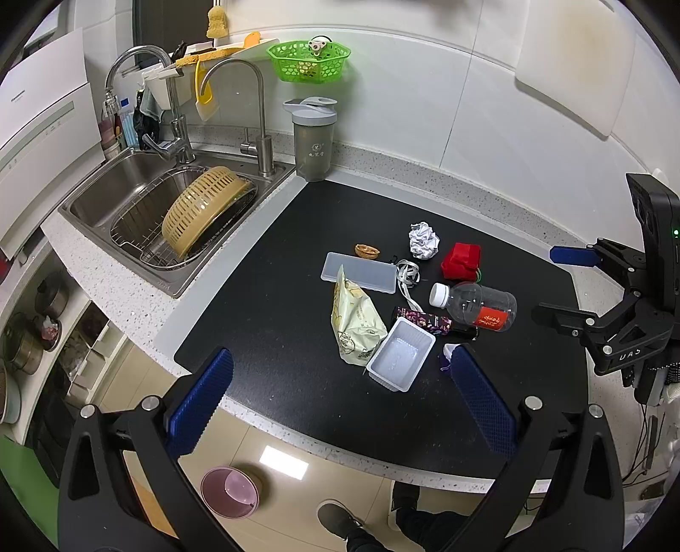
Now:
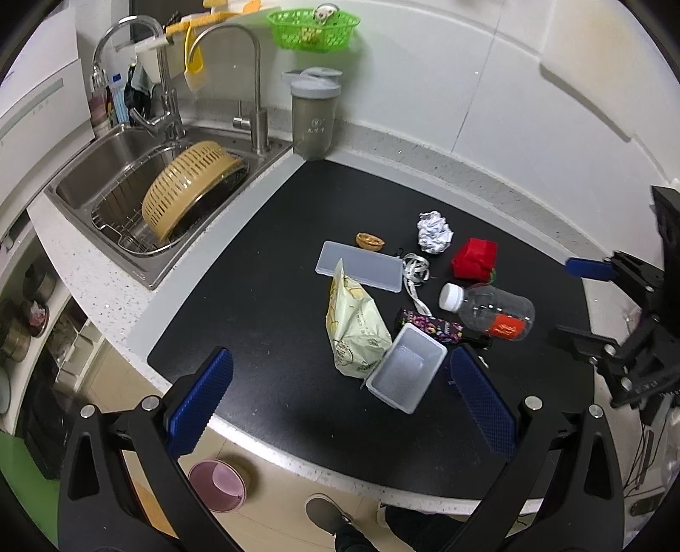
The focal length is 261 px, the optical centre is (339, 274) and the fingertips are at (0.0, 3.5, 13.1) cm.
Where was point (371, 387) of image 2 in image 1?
[371, 370]
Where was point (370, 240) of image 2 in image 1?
[367, 250]
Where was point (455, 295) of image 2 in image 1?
[442, 293]
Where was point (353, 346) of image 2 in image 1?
[354, 336]
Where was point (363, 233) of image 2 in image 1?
[361, 244]
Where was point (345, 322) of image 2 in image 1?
[347, 317]
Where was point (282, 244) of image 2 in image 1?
[291, 256]
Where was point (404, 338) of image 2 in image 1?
[398, 329]
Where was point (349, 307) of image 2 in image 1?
[349, 304]
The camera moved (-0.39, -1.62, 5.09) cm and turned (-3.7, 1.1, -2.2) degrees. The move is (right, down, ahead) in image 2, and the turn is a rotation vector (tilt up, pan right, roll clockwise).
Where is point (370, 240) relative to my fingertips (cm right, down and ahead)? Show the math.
In image 1: (367, 250)
Lens distortion: small
With the camera's turn undone = (367, 250) rotated by (3.7, -1.1, 2.2) degrees = (363, 234)
Parallax in x = 363 - 370 = -7 px, too small to triangulate
Depth by eye ≈ 34.9 cm
Right of the camera = (x - centre x) * depth / focal length = (370 - 339) * 34.9 / 261 = 4.1 cm
Down from the camera = (y - centre y) * depth / focal length = (240 - 274) * 34.9 / 261 = -4.5 cm
Offset = (right, down, depth) - fingertips = (4.1, -4.5, 34.9) - (0.0, 3.5, 13.1) = (4.1, -8.0, 21.8) cm
Is that point where the fingertips would close? no
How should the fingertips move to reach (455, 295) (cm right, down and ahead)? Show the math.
In image 1: (442, 293)
Lens distortion: too large to triangulate
Depth by eye ≈ 27.5 cm
Right of the camera ≈ 13.2 cm
Down from the camera ≈ 2.4 cm
Offset = (right, down, depth) - fingertips = (13.2, 2.4, 27.5) - (0.0, 3.5, 13.1) = (13.2, -1.1, 14.4) cm
Is that point where the fingertips would close? no
